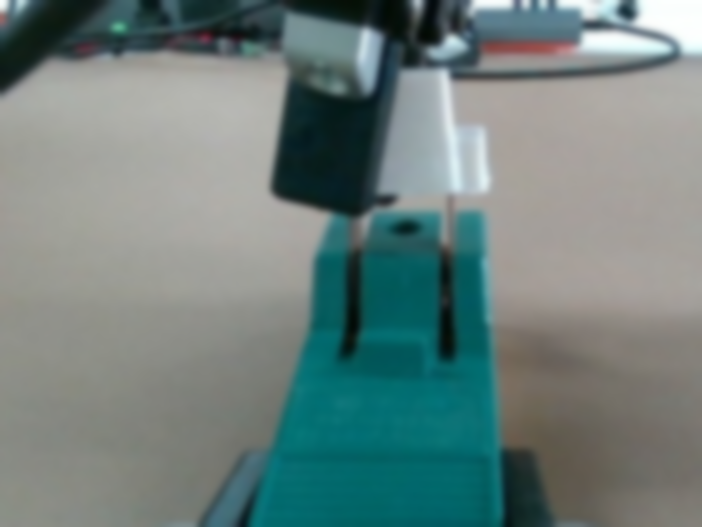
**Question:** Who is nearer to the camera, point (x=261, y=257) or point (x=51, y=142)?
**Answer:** point (x=261, y=257)

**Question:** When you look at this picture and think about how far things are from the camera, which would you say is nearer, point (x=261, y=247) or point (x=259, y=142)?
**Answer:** point (x=261, y=247)

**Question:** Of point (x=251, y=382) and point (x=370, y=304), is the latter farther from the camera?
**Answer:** no

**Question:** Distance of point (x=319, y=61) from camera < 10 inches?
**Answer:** yes

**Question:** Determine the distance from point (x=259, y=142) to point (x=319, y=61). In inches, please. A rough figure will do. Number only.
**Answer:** 11

